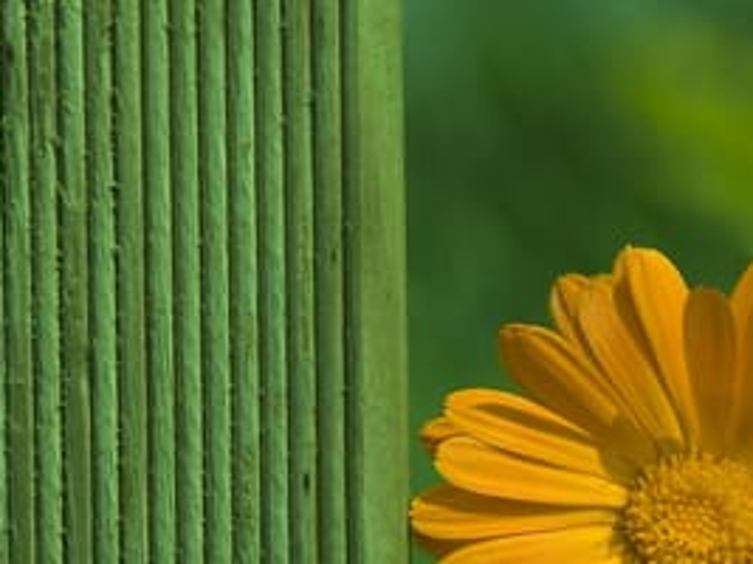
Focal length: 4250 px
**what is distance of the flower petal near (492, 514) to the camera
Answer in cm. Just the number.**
43.7

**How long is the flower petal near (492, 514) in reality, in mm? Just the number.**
21

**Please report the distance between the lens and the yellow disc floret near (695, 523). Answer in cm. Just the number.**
43.3

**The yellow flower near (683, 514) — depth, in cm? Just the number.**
43.5

